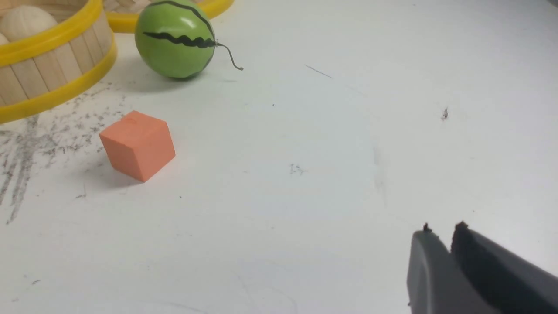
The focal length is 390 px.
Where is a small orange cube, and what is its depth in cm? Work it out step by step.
Location: (136, 141)
Edge pixels: (111, 164), (168, 127)
Span in the image = sqrt((168 - 111)**2 + (164 - 127)**2) = 68 px
Physical span ~ 5.4 cm
Distance = focal length * physical span / span in the image = 390 * 5.4 / 68 = 31.0 cm
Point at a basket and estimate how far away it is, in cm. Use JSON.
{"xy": [55, 62], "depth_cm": 36.4}
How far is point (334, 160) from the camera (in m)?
0.319
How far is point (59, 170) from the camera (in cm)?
31.7
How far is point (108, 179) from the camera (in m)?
0.308
